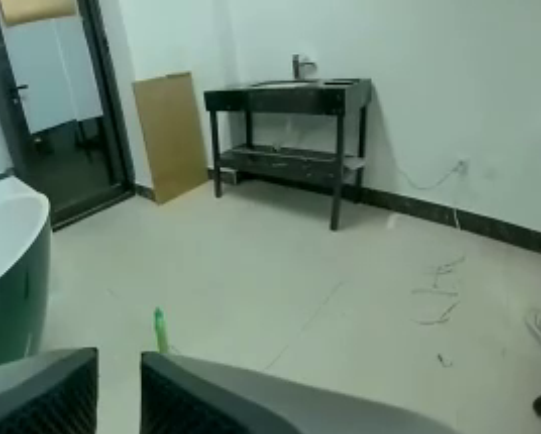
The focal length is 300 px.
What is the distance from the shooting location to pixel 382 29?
1.763 metres

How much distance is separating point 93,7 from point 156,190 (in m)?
1.544

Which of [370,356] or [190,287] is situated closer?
[370,356]

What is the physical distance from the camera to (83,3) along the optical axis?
5.449 ft

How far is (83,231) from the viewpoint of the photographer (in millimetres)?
1914

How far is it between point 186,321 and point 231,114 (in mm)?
1714

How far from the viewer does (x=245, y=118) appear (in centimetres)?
253.8

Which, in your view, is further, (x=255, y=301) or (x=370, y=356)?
(x=255, y=301)

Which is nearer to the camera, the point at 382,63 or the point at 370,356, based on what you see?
the point at 370,356

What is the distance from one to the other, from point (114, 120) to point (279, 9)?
150.4 cm

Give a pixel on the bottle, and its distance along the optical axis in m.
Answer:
[158,328], 1.029 m

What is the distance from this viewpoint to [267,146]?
244.6 cm

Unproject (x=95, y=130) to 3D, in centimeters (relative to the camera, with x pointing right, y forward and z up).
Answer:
(-130.9, 204.6, 70.3)

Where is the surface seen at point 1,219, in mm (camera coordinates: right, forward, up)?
(-1064, 896, -20)

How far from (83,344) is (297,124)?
6.634 feet

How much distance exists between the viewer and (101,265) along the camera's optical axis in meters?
1.578

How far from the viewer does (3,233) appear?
35.76 inches

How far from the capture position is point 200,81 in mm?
2369
